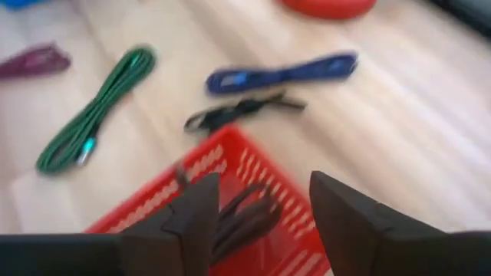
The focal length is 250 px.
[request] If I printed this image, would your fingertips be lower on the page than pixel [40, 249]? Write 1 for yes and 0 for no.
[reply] 0
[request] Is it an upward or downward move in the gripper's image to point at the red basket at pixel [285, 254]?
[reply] down
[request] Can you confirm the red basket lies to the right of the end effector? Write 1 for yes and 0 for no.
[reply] 1
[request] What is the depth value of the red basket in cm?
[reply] 19.6 centimeters
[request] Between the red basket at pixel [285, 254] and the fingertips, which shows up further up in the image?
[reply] the fingertips
